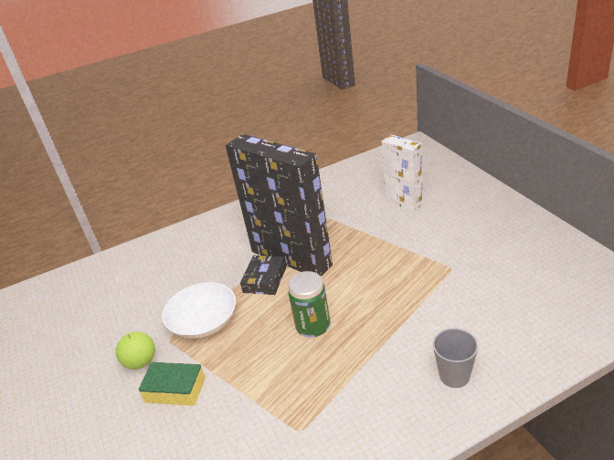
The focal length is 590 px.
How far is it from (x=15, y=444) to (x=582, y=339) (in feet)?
3.315

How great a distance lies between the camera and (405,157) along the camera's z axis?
1.332 metres

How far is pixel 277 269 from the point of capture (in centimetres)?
126.4

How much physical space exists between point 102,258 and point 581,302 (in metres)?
1.069

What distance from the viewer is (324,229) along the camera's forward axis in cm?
123.0

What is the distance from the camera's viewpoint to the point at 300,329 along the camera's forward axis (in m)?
1.129

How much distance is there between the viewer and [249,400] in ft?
3.411

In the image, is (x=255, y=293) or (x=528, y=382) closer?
(x=528, y=382)

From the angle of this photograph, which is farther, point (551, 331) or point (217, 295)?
point (217, 295)

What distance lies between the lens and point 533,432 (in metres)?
1.782

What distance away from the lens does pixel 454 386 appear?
99.4 centimetres

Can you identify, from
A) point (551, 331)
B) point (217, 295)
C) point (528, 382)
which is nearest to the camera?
point (528, 382)

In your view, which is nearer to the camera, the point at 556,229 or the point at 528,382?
the point at 528,382

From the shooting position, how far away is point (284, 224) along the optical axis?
4.039ft

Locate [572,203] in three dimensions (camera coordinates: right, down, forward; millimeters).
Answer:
(578, -57, 1266)

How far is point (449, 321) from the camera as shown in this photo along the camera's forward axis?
44.05 inches

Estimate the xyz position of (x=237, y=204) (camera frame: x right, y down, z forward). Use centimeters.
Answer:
(-18.2, -6.6, 154.5)

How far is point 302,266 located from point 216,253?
9.27 inches

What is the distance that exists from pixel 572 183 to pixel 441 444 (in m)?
0.651

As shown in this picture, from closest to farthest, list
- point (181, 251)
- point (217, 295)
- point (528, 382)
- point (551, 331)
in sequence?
point (528, 382) → point (551, 331) → point (217, 295) → point (181, 251)

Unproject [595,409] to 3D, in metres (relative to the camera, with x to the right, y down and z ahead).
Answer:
(0.725, 0.452, 1.461)

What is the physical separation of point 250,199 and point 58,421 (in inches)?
21.75

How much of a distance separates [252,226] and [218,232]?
17.4cm
